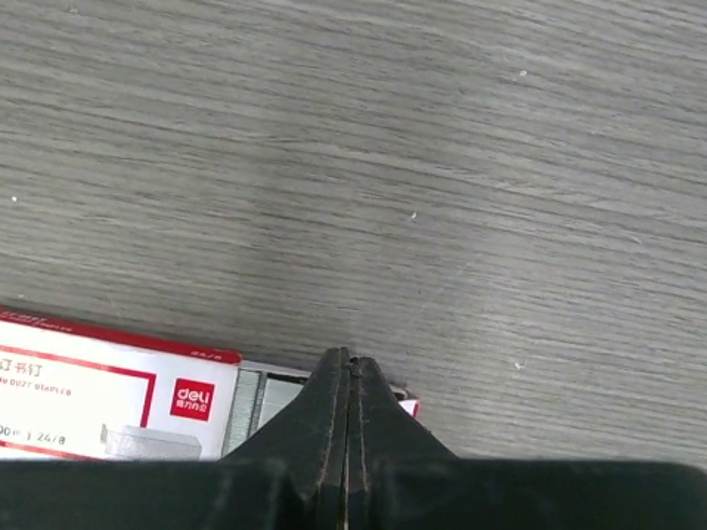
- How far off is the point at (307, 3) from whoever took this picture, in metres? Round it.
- Approximately 0.16 m
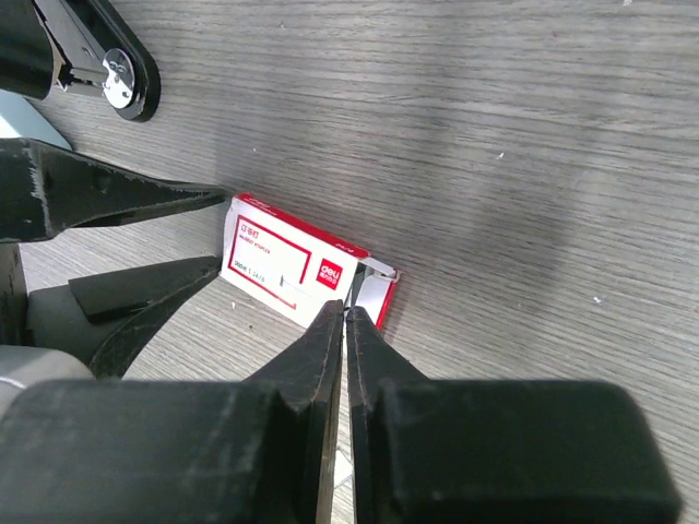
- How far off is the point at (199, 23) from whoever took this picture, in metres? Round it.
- Approximately 0.19 m
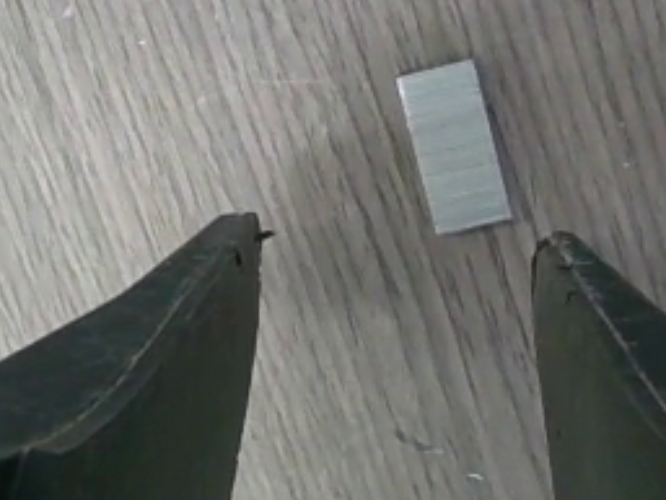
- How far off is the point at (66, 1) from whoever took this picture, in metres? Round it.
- Approximately 0.17 m
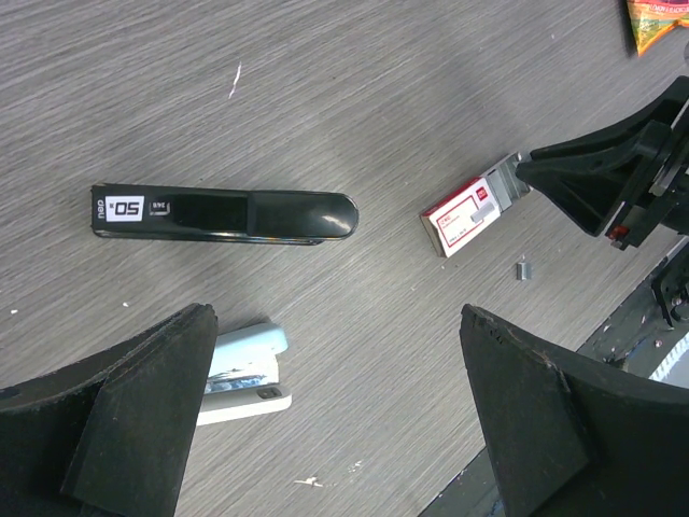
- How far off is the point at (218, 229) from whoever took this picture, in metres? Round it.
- Approximately 0.23 m
